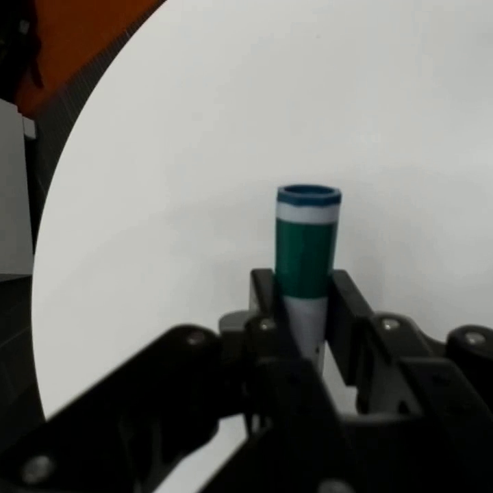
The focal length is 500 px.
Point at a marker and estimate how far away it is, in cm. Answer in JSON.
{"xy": [307, 203], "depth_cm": 14.8}
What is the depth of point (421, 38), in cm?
34.6
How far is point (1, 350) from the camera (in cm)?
138.4
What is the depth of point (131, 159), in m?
0.439
